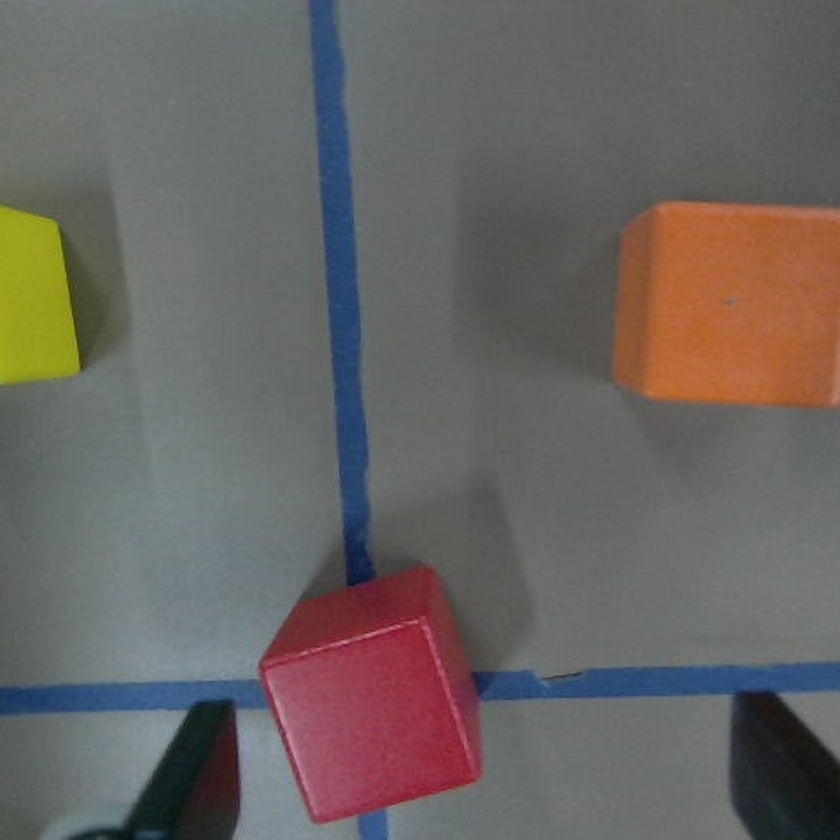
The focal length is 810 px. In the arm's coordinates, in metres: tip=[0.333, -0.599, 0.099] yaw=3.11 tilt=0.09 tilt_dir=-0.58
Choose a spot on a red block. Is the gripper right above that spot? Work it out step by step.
Red block: at (366, 678)
Where the gripper would land: (481, 586)
Offset right in the picture ≈ -0.031 m
Offset up in the picture ≈ -0.012 m
Picture right, in the arm's axes = (cos(yaw), sin(yaw)) = (cos(3.11), sin(3.11)) = (-1.000, 0.032)
Picture up, in the arm's axes = (-sin(yaw), cos(yaw)) = (-0.032, -1.000)
Move = offset right * picture right + offset up * picture up = -0.031 * (-1.000, 0.032) + (-0.012) * (-0.032, -1.000) = (0.031, 0.011) m
New position = tip + move = (0.333, -0.599) + (0.031, 0.011) = (0.364, -0.588) m
Length of the move = sqrt(0.031^2 + 0.011^2) = 0.033 m
Lined up (within 0.02 m)? 0.033 >= 0.02, so no
